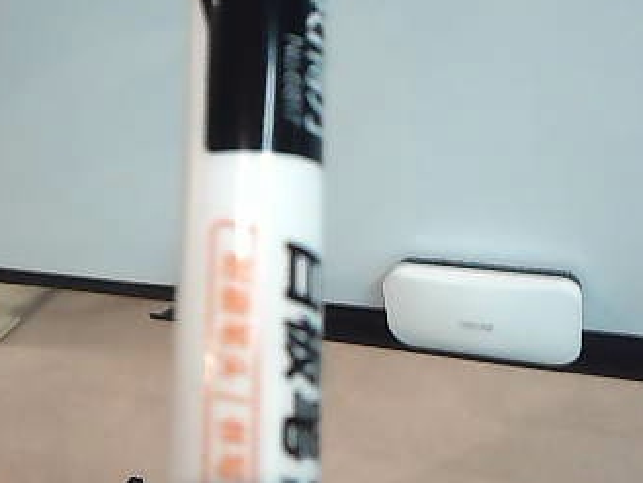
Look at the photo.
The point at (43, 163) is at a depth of 69.5 centimeters.
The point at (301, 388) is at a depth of 8.4 centimeters.
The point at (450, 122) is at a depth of 53.7 centimeters.
